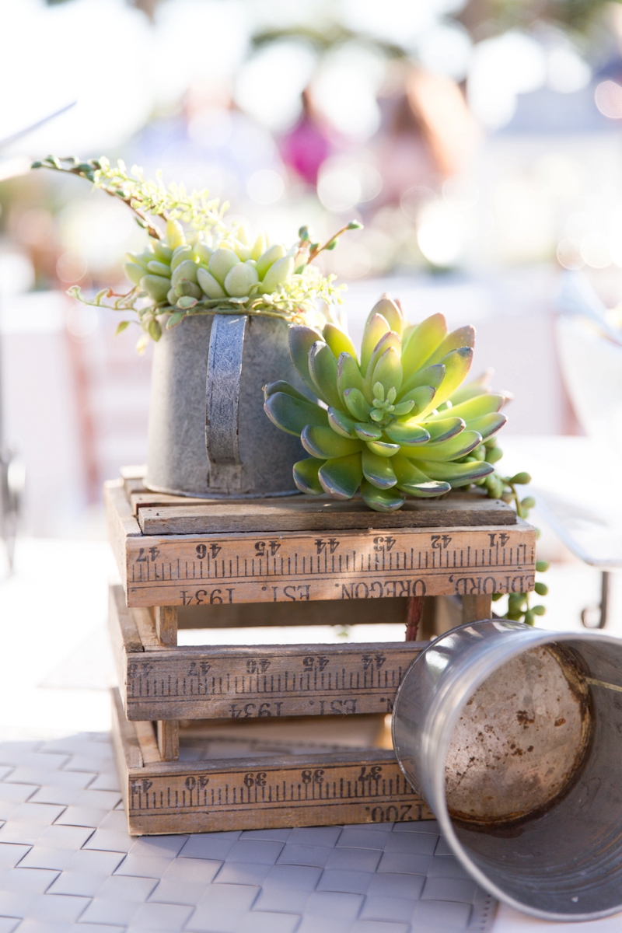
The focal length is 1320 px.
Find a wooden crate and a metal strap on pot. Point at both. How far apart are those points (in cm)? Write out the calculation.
Wooden crate: at (284, 678), depth ≈ 57.5 cm
Metal strap on pot: at (224, 400), depth ≈ 57.9 cm
Gap across the image ≈ 12.4 cm
Depth gap = 57.9 − 57.5 = 0.4 cm
Distance = √(gap across the image² + depth gap²) = √(12.4² + 0.4²) = 12.4 cm
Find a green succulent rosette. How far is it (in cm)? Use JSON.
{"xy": [200, 256], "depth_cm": 60.5}
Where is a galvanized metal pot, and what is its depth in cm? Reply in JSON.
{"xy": [219, 410], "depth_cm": 57.9}
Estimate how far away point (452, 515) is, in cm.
58.8
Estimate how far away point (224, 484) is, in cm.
60.7
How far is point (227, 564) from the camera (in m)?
0.564
